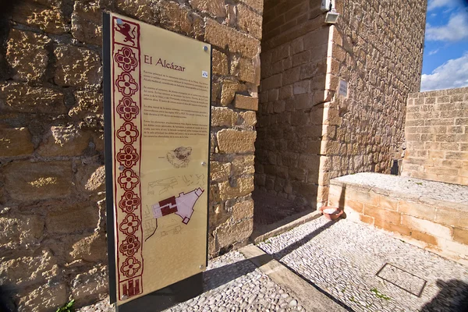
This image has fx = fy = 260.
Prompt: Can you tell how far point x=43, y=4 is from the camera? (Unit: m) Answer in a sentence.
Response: The camera is separated from point x=43, y=4 by 1.5 metres.

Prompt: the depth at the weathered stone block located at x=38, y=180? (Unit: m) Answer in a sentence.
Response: By my estimate, the weathered stone block located at x=38, y=180 is 1.5 metres from the camera.

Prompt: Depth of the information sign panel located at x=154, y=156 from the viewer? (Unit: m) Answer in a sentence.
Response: From the lens, the information sign panel located at x=154, y=156 is about 1.6 metres away.

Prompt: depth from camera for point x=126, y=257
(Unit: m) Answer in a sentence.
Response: From the lens, point x=126, y=257 is about 1.6 metres away.

